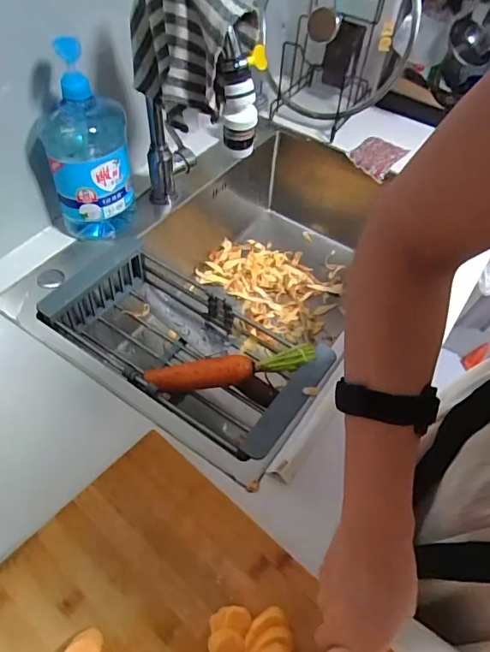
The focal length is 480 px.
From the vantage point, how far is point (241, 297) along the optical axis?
0.96 m

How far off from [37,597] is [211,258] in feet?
2.26

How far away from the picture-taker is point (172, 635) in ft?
1.37

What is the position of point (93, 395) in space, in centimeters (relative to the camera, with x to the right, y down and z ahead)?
(-18.8, 8.7, 59.4)

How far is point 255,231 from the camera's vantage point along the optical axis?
104.6 cm

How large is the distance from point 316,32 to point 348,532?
2.698 ft

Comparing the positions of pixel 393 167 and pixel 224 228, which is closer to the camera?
pixel 393 167

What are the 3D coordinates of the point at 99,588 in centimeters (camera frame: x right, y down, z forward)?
(-13.3, 24.1, 43.9)

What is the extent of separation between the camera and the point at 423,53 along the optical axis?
0.90m

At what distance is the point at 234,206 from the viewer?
107.6 cm

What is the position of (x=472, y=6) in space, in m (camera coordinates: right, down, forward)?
(0.434, -0.610, 0.911)

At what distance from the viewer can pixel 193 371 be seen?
65.1 centimetres

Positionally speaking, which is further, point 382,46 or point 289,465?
point 382,46

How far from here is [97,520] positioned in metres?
0.47

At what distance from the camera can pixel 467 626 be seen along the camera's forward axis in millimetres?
472

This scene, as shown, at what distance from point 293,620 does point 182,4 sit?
641 millimetres

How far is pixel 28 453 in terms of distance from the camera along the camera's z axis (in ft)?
1.95

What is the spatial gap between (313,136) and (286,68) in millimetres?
210

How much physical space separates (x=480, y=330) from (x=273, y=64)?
749 millimetres

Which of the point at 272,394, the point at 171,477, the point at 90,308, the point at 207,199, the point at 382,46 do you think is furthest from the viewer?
the point at 207,199

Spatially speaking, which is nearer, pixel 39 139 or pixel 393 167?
pixel 39 139

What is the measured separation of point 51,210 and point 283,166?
0.52 meters

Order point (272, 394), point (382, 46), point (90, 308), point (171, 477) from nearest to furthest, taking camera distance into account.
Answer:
point (171, 477) → point (272, 394) → point (90, 308) → point (382, 46)
